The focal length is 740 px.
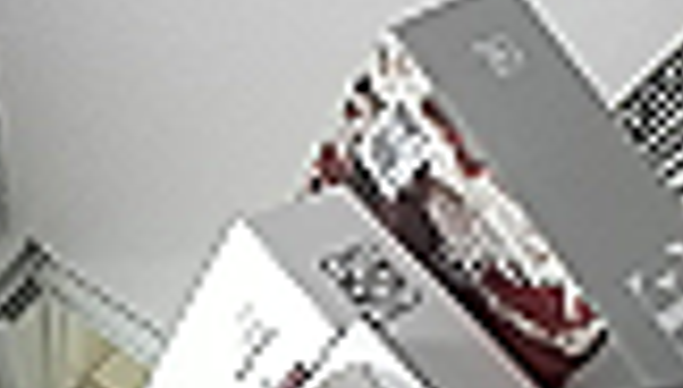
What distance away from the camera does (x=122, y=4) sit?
0.894 m

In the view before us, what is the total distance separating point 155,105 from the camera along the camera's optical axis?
100.4cm

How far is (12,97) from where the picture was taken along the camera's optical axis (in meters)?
1.176

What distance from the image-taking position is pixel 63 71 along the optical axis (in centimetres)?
105.7

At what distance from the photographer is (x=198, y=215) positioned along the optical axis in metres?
1.156

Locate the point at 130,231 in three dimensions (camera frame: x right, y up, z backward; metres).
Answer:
(-0.383, -0.068, -1.304)

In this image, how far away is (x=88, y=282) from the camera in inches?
62.36

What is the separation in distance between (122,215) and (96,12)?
1.458 feet

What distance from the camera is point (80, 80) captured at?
3.435 feet

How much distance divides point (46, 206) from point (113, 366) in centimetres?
139.1

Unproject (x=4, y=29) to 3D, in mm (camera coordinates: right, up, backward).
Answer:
(-496, 243, -1061)

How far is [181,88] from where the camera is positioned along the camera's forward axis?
37.69 inches

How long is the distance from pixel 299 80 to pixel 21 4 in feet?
1.429

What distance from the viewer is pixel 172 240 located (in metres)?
1.259

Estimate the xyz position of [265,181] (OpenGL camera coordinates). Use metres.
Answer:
(-0.105, 0.016, -1.006)
